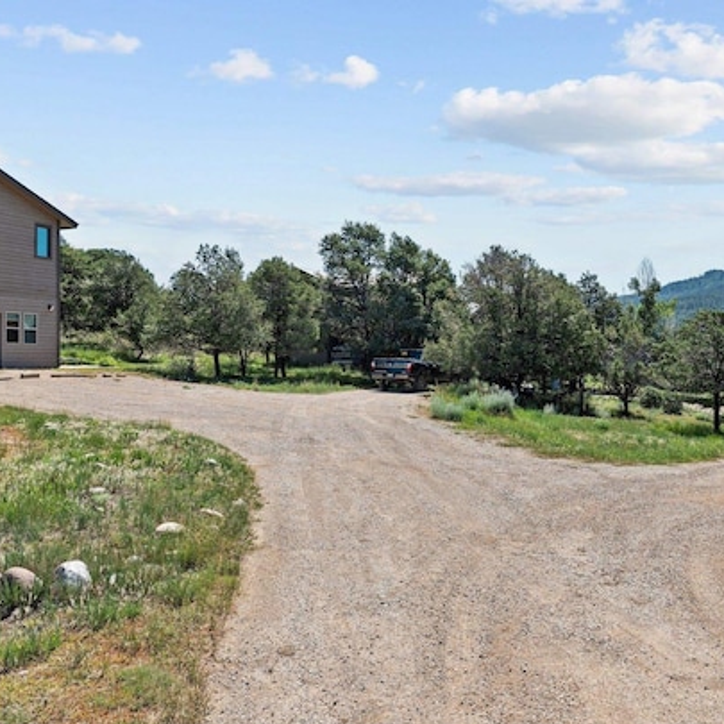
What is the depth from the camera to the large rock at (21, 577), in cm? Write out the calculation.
Edges: (6, 569), (38, 587)
Actual size across the view ≈ 27.8 cm
Apparent size = √((38 - 6)² + (587 - 569)²) = 37 px
Focal length ≈ 720 px
Depth = focal length × actual size / apparent size = 720 × 27.8 / 37 = 541.0 cm
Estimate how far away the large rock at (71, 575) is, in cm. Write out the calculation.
Edges: (54, 573), (91, 573)
Actual size across the view ≈ 28.6 cm
Apparent size = 91 - 54 = 37 px
Depth = focal length × actual size / apparent size = 720 × 28.6 / 37 = 556.5 cm
